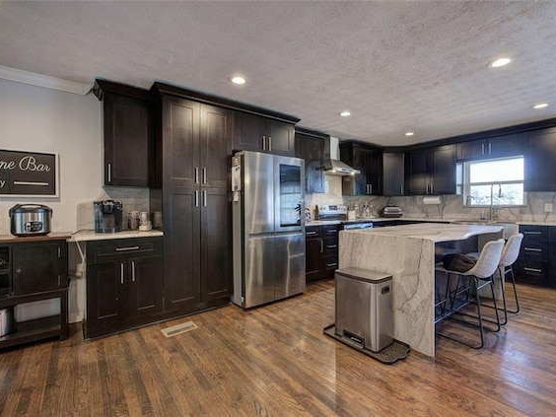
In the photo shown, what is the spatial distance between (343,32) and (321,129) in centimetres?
270

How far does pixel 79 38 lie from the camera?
6.98 feet

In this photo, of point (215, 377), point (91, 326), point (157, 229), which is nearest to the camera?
point (215, 377)

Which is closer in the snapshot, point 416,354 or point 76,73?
point 416,354

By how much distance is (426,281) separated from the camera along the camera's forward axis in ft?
7.16

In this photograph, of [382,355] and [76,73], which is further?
[76,73]

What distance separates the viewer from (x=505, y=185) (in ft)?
15.4

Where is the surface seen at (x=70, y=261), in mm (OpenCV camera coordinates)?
(-2171, 559, 2976)

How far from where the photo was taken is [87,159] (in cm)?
306

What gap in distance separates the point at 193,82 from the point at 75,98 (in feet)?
4.25

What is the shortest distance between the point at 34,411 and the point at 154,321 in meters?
1.25

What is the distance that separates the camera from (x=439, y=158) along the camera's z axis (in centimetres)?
532

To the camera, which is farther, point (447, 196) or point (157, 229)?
point (447, 196)

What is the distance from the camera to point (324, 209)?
5238 millimetres

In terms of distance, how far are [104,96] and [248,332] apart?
2795mm

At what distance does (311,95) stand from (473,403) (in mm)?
3001

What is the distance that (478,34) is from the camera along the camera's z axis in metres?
1.97

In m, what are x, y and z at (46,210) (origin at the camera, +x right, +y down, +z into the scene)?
(-2.11, 0.02, 2.60)

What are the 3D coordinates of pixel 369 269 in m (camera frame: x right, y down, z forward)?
(0.87, 0.58, 2.58)

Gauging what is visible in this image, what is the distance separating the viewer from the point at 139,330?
2.77 metres

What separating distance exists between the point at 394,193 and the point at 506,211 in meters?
1.90

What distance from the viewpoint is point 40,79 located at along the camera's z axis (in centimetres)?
279

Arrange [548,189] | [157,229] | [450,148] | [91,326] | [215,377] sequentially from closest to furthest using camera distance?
[215,377] < [91,326] < [157,229] < [548,189] < [450,148]
